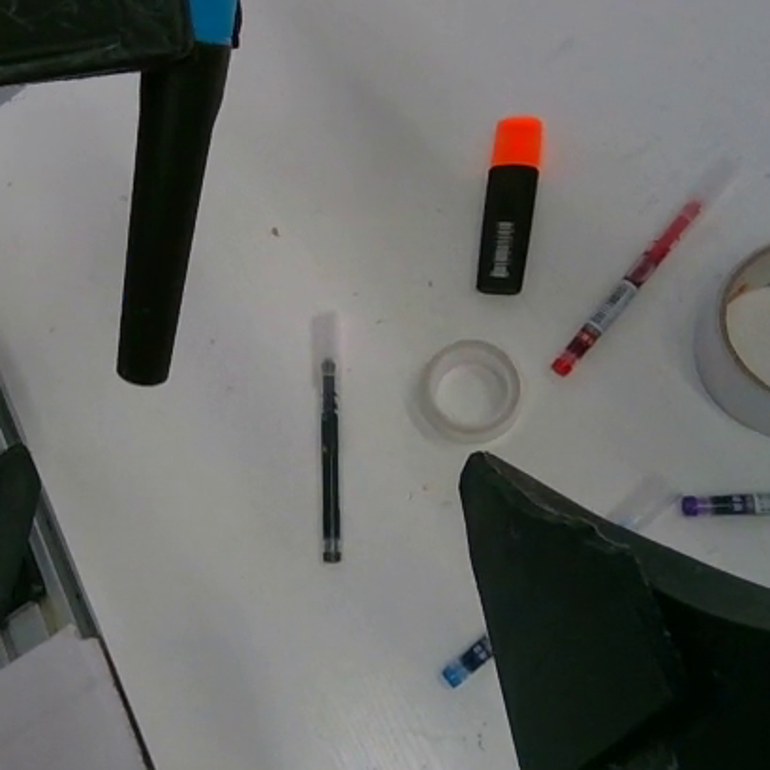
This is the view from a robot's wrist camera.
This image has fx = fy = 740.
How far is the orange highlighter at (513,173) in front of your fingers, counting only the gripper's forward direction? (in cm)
26.8 cm

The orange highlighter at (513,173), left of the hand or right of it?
right

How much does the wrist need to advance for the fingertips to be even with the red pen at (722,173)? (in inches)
9.9 in

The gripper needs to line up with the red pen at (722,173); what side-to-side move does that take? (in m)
0.241 m right

